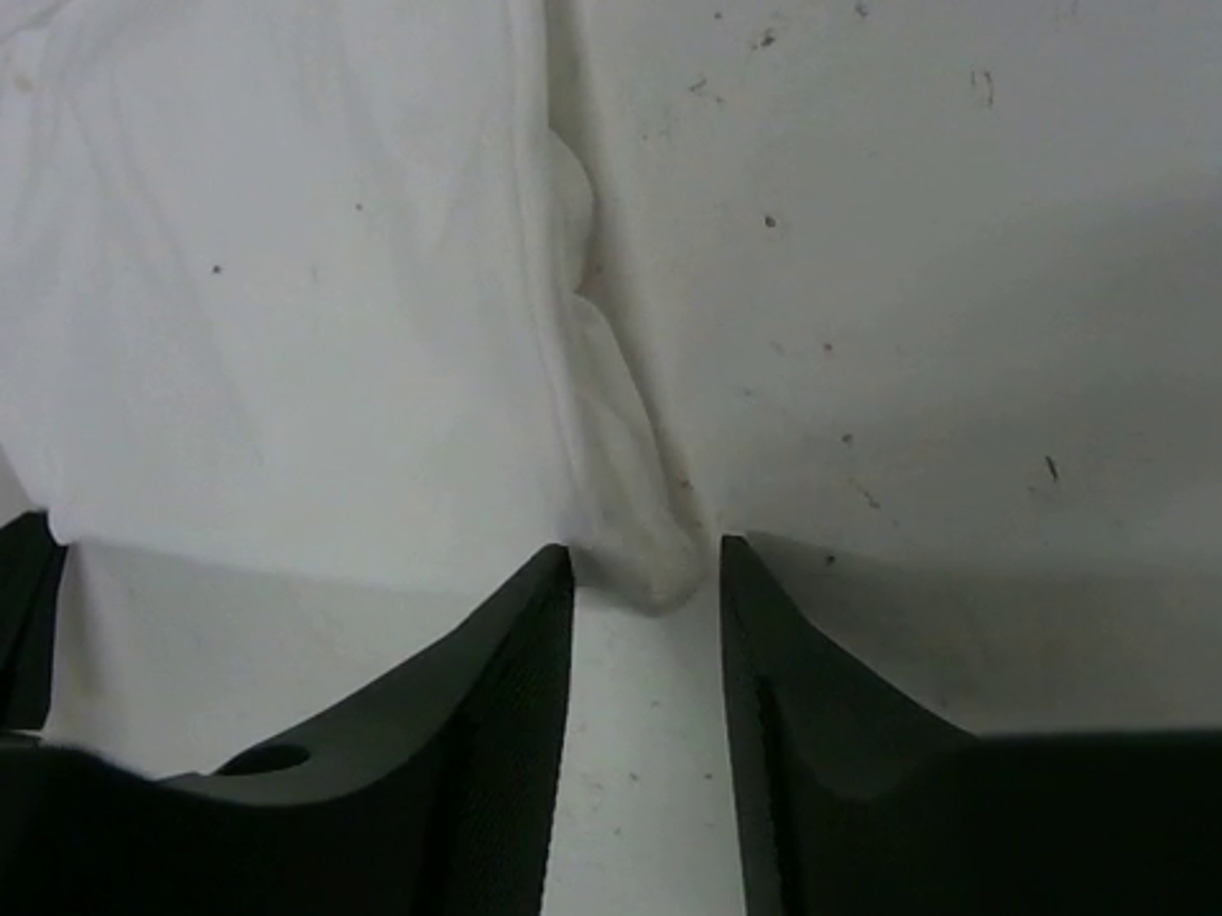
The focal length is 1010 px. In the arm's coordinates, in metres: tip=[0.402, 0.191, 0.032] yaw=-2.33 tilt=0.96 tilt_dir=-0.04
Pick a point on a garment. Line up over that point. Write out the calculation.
Garment: pixel (294, 246)
Spot straight below the gripper: (681, 549)
Gap right in the image ≈ -0.113 m
Gap up in the image ≈ 0.047 m
Image right, in the arm's axes = (cos(yaw), sin(yaw)) = (cos(-2.33), sin(-2.33)) = (-0.688, -0.725)
Image up, in the arm's axes = (-sin(yaw), cos(yaw)) = (0.725, -0.688)
Move = gap right × image right + gap up × image up = -0.113 × (-0.688, -0.725) + 0.047 × (0.725, -0.688) = (0.112, 0.050) m
Goal = tip + move = (0.402, 0.191) + (0.112, 0.050) = (0.514, 0.241) m
Distance to move = √(0.112² + 0.050²) = 0.123 m
Lined up before moving (within 0.02 m)? 0.123 ≥ 0.02, so no
